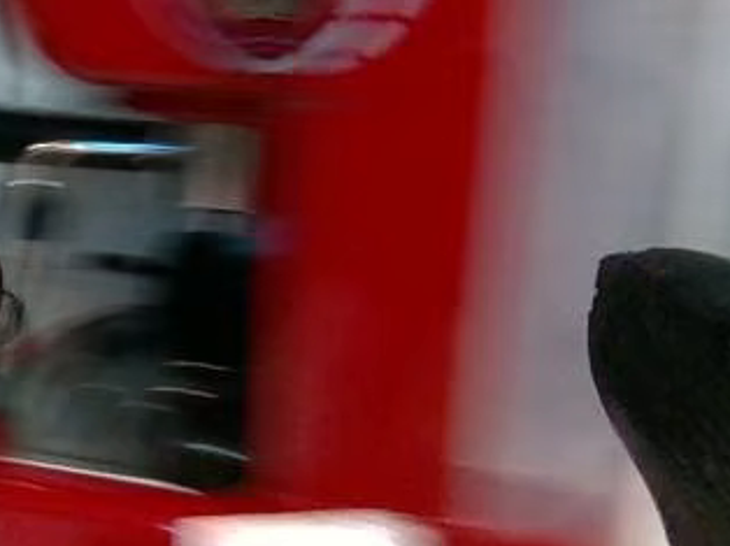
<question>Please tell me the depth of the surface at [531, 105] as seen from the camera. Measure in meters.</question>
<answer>The camera is 0.279m from the surface at [531, 105].</answer>
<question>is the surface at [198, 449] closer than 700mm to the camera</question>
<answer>yep</answer>
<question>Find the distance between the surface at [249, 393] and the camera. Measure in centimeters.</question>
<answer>Depth: 31.5cm.</answer>
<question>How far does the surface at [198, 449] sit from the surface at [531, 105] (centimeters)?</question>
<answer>It comes to 16.2cm.</answer>
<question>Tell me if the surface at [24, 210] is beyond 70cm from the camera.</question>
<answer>nope</answer>
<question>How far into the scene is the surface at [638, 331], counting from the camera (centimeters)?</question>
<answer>The depth is 9.6cm.</answer>
